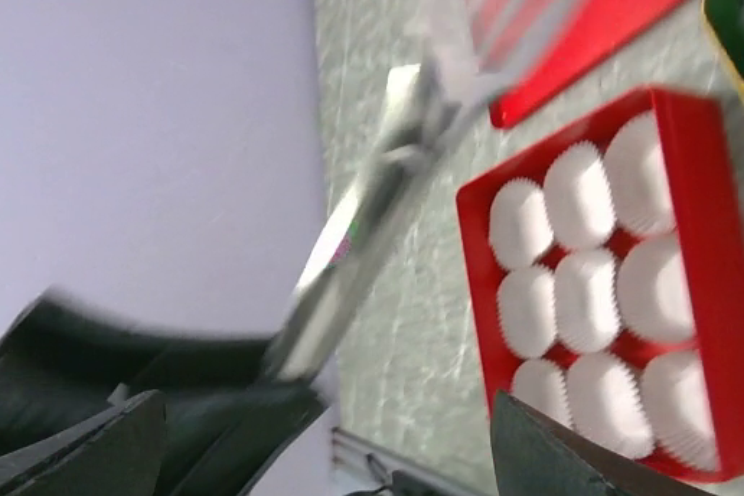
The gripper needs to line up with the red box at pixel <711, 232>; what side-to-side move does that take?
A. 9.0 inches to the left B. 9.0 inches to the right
B
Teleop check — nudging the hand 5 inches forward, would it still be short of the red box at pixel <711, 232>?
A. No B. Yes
B
